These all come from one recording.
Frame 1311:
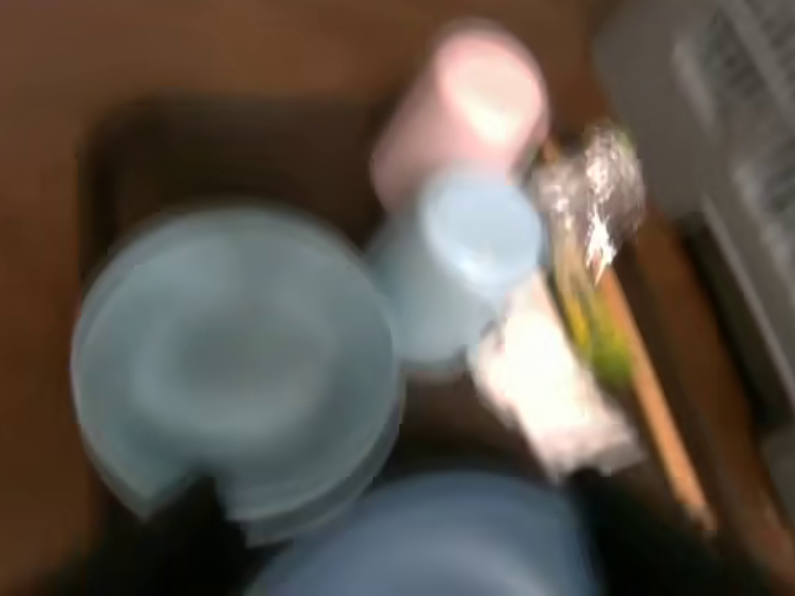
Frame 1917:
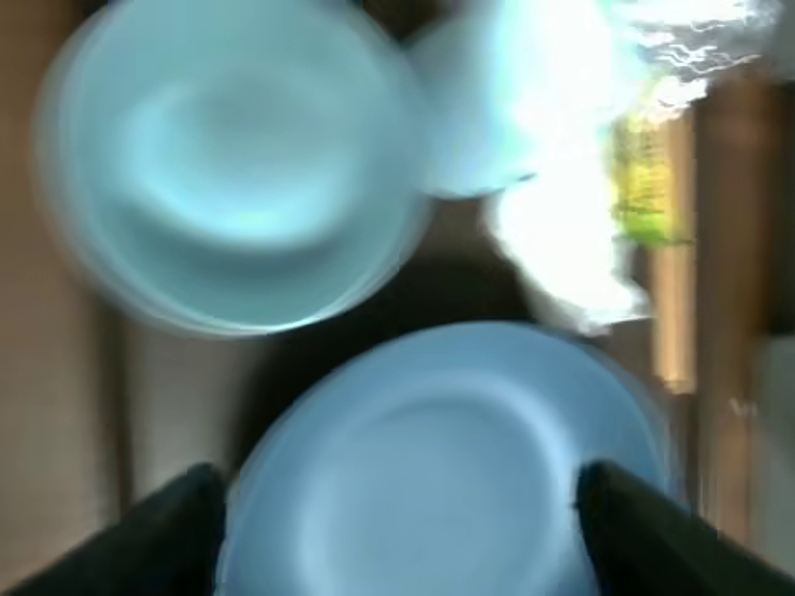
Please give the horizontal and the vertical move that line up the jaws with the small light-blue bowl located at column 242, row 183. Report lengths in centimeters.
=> left by 6.6 centimeters / up by 1.8 centimeters
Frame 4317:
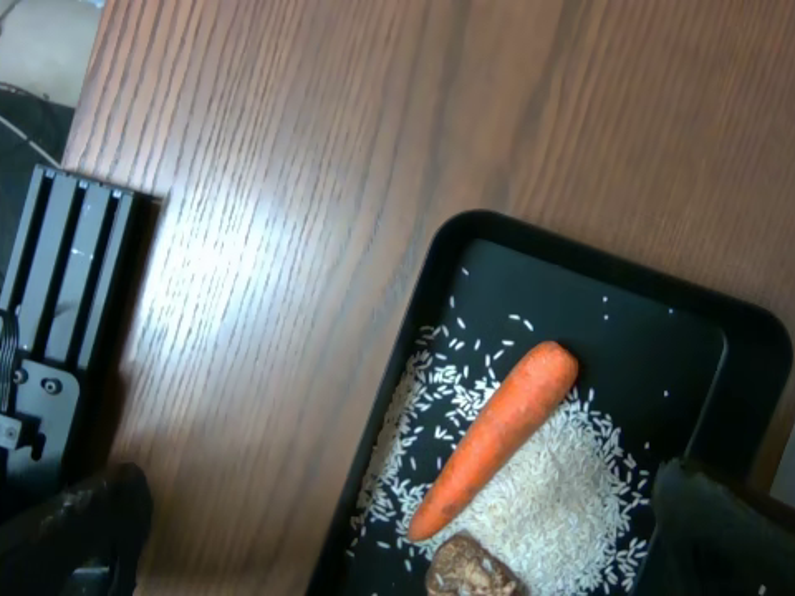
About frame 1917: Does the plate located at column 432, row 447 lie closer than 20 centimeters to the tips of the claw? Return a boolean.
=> true
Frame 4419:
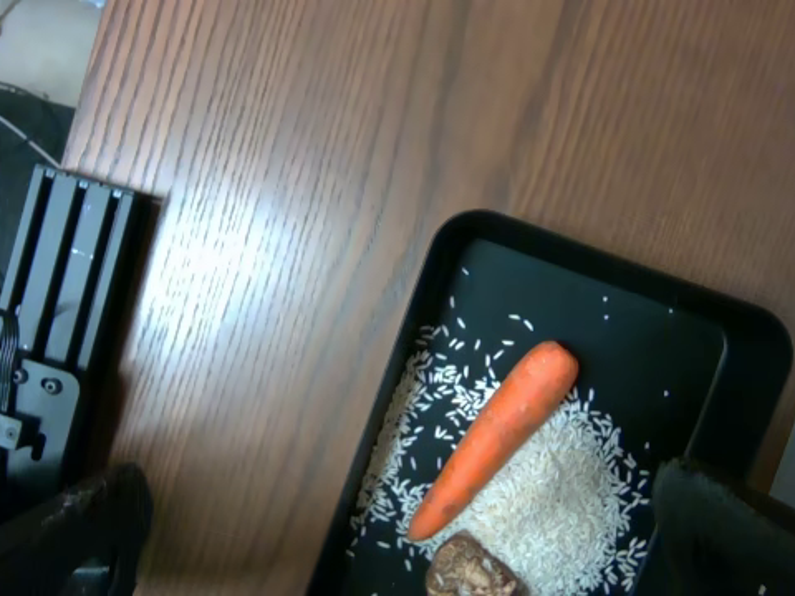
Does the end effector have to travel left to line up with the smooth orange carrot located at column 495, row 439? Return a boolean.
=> false
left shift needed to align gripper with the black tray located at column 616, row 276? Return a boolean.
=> false
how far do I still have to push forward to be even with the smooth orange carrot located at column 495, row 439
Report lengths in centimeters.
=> 15.2 centimeters
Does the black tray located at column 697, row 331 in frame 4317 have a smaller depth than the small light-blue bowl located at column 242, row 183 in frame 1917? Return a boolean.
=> false
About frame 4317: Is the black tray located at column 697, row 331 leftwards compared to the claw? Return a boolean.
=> false
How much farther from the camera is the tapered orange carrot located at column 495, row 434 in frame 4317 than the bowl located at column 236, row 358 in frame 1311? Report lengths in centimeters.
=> 3.7 centimeters
